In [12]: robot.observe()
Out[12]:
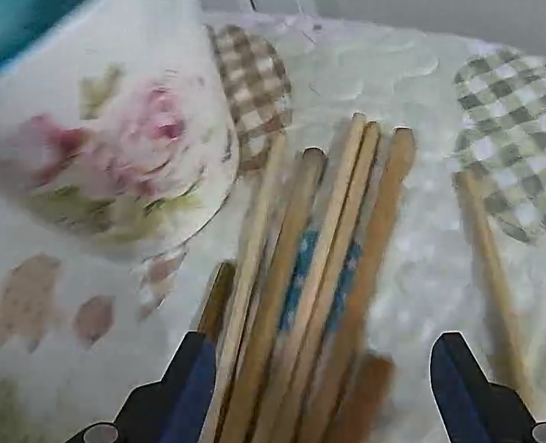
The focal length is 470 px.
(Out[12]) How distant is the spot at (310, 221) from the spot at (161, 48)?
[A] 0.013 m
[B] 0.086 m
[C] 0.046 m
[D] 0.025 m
B
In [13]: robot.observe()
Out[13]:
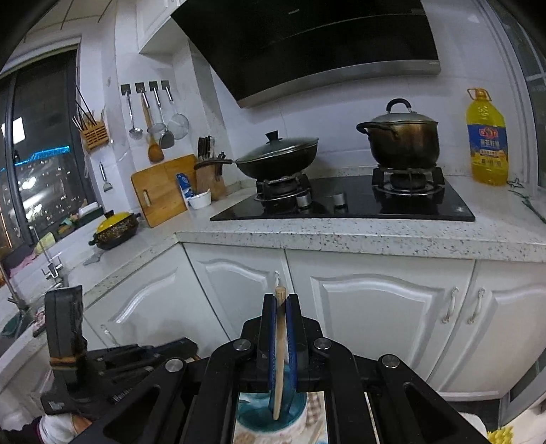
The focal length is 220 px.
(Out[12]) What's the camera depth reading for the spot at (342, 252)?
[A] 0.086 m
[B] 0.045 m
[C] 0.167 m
C
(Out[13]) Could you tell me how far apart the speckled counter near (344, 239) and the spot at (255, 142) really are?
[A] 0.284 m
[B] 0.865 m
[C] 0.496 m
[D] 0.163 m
B
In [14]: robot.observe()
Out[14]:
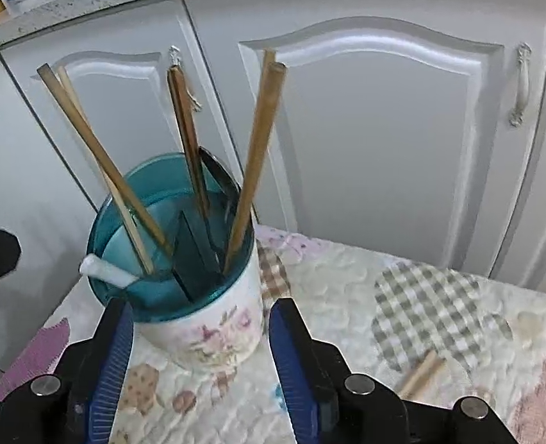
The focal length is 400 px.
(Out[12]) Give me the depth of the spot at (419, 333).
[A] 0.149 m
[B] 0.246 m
A
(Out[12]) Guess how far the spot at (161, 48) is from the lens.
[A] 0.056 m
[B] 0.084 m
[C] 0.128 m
C
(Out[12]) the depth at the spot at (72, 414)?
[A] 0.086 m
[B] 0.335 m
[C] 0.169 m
C
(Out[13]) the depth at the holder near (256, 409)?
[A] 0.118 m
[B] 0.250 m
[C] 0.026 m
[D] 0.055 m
B
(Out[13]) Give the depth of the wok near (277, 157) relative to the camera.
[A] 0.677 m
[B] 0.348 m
A
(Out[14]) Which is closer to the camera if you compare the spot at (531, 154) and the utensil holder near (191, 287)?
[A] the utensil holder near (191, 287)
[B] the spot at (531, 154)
A
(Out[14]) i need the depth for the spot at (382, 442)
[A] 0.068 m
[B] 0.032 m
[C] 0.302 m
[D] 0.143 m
A
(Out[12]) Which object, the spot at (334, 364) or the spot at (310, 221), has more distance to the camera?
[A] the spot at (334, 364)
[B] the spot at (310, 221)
B
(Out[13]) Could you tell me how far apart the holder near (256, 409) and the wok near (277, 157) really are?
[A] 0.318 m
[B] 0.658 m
B
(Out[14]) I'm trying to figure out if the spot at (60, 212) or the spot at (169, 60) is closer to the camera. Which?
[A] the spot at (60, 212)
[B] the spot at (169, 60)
B
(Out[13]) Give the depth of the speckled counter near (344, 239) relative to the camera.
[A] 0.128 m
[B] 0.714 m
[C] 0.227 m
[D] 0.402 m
D
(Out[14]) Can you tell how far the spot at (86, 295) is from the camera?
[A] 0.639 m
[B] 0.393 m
B
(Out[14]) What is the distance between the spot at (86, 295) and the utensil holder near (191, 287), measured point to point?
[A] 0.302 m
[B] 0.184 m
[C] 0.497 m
B
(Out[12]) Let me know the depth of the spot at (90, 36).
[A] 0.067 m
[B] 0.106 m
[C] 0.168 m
B
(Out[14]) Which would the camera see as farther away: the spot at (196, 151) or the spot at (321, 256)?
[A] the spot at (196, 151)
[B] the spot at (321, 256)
B
